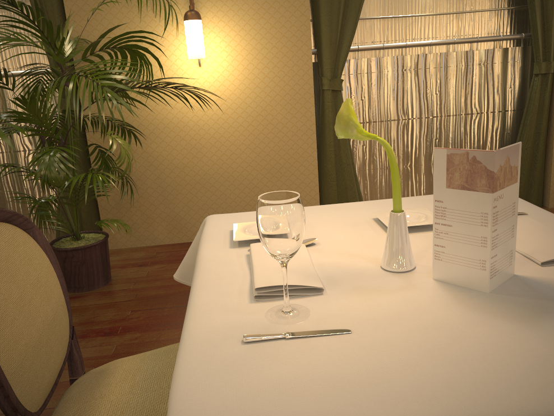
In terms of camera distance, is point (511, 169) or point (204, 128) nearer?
point (511, 169)

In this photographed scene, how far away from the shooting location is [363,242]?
4.21ft

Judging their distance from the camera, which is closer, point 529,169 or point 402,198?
point 402,198

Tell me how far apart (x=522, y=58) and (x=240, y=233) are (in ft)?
11.2

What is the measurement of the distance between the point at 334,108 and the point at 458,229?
2822mm

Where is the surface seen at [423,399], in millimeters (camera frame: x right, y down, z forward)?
(196, 256, 666)

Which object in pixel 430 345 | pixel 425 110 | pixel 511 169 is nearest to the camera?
pixel 430 345

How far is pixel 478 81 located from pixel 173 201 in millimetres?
2519

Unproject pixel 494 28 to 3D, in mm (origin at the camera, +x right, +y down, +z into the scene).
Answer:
(1667, -1373, 3818)

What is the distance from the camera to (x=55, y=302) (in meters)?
1.23

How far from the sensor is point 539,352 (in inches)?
29.6

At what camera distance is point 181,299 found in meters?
2.81

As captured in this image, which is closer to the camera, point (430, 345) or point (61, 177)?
point (430, 345)

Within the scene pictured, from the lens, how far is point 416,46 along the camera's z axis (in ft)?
12.3

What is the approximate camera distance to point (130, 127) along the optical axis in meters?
3.30

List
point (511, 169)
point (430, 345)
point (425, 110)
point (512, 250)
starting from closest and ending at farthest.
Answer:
1. point (430, 345)
2. point (511, 169)
3. point (512, 250)
4. point (425, 110)

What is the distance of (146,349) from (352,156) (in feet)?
7.17

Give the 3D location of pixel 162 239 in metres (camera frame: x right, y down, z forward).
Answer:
(-0.87, 0.24, 3.78)

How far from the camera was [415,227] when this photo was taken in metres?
1.37

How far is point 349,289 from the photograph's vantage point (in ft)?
3.32

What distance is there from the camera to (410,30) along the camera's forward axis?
3.77 m

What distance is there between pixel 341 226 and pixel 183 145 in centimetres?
241

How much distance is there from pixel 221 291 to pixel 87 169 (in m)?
2.92
